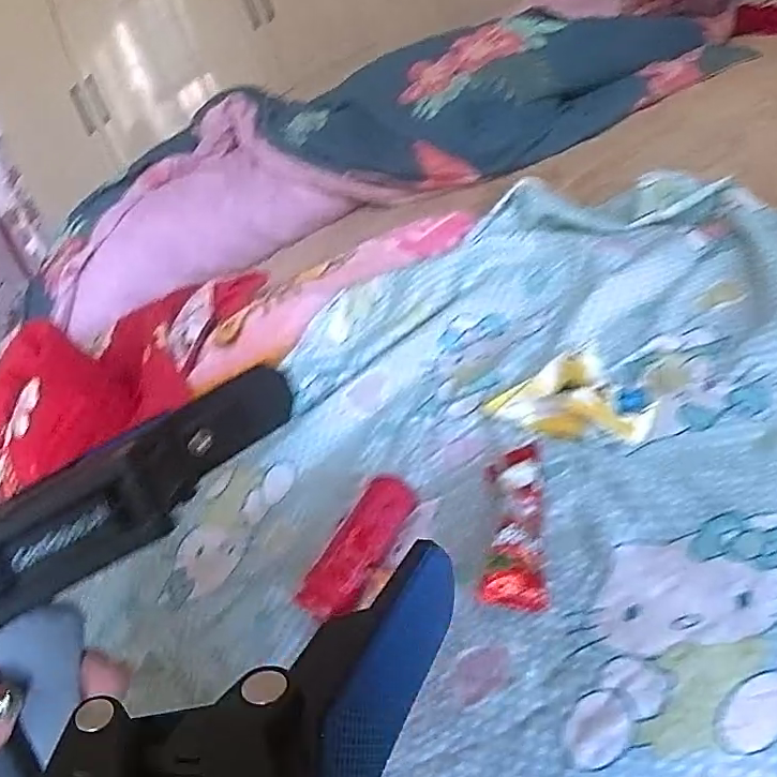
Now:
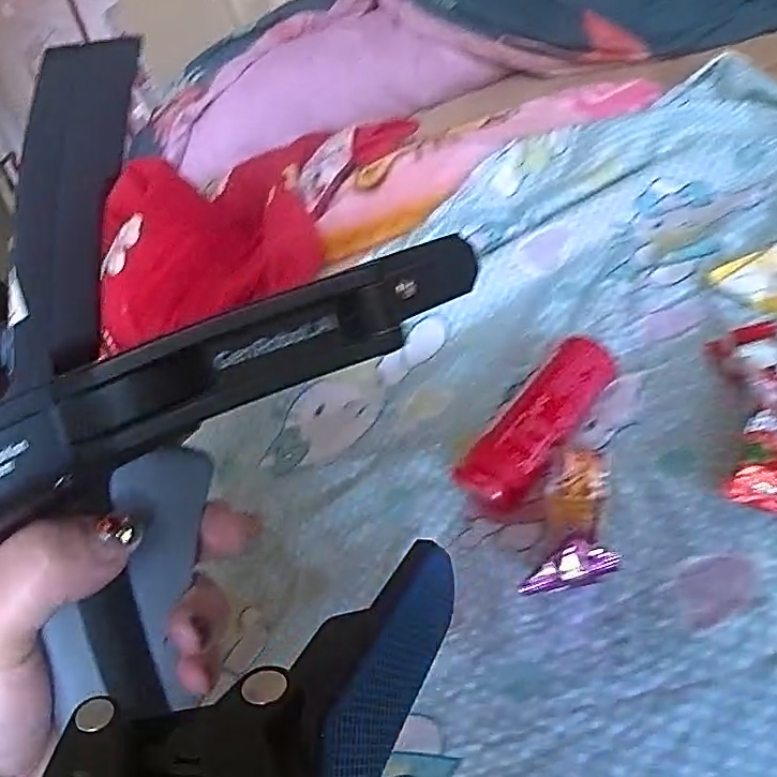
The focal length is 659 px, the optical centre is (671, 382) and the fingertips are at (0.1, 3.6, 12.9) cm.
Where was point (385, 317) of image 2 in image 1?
[147, 503]
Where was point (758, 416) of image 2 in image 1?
[503, 531]
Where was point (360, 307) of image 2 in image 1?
[123, 496]
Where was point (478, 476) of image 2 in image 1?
[312, 599]
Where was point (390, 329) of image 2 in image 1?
[157, 514]
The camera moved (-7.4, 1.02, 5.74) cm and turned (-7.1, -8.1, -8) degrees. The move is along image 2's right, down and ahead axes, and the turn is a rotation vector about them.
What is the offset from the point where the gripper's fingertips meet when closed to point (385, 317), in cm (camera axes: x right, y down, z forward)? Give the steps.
In image 1: (147, 503)
Lens distortion: too large to triangulate
Depth ≈ 13.5 cm
Right of the camera ≈ -6.3 cm
Down from the camera ≈ -1.4 cm
From the fingertips = (right, down, depth) − fingertips = (-6.3, -1.4, 13.5) − (0.1, 3.6, 12.9) = (-6.4, -5.0, 0.6) cm
Between the fingers? no
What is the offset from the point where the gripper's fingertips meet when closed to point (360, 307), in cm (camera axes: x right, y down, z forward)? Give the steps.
In image 1: (123, 496)
Lens distortion: too large to triangulate
Depth ≈ 13.3 cm
Right of the camera ≈ -6.9 cm
Down from the camera ≈ -1.7 cm
From the fingertips = (right, down, depth) − fingertips = (-6.9, -1.7, 13.3) − (0.1, 3.6, 12.9) = (-7.0, -5.3, 0.4) cm
Between the fingers? no
